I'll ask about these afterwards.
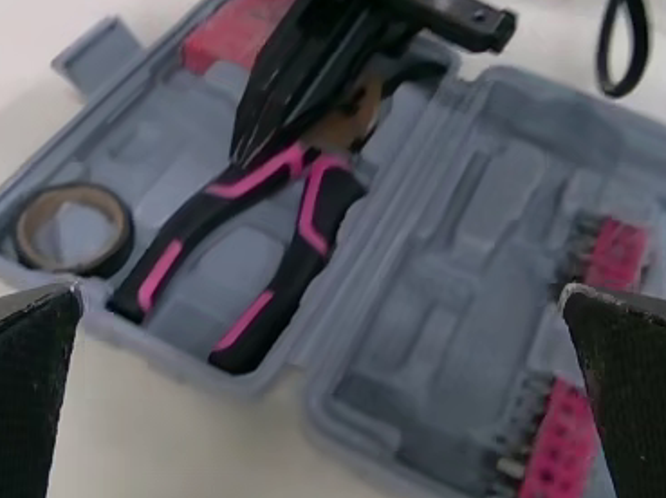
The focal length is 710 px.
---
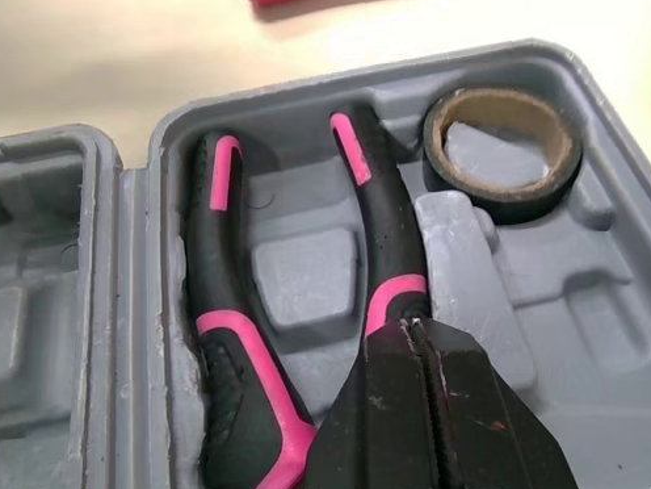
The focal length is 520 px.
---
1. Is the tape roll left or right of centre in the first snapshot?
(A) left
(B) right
A
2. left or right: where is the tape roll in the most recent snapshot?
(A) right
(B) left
A
